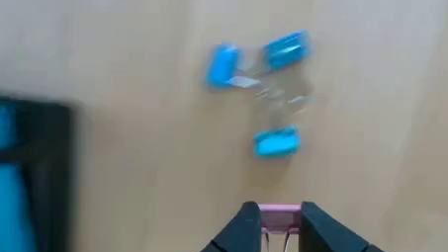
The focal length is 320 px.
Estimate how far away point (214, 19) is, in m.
0.121
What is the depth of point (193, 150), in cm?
12.5
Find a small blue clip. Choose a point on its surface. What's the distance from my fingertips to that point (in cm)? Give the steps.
Where the fingertips would meet: at (269, 218), depth ~ 11.0 cm
Small blue clip: at (227, 53), depth ~ 11.8 cm
Forward = object depth - fingertip depth = 11.8 - 11.0 = 0.8 cm
Right of the fingertips ~ -1.5 cm
Down from the fingertips ~ -5.9 cm
Total distance = sqrt(forward**2 + right**2 + down**2) = sqrt(0.8**2 + (-1.5)**2 + (-5.9)**2) = 6.1 cm
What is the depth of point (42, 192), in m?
0.122
